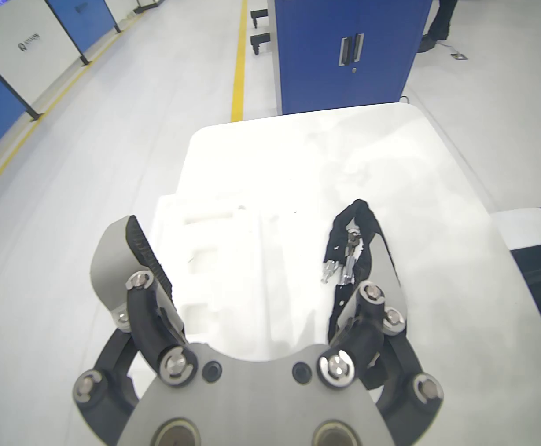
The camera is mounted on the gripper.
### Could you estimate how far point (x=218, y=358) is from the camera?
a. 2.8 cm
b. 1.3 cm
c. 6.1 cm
c.

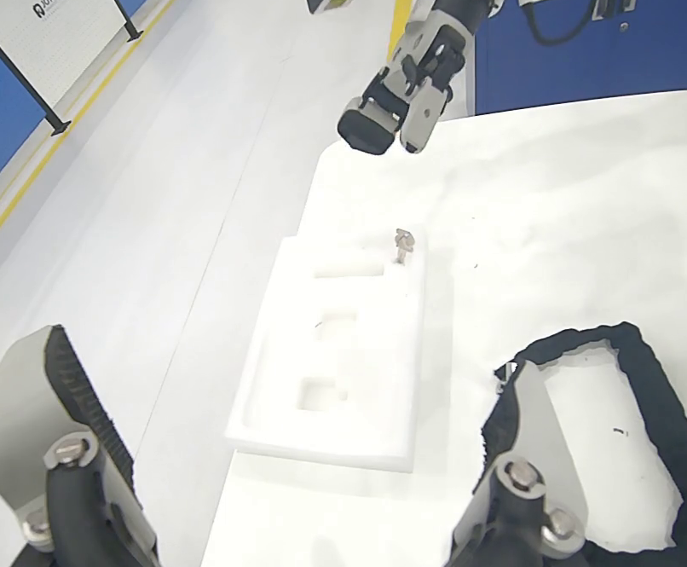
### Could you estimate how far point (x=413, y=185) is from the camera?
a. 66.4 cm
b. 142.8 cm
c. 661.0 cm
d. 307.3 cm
a.

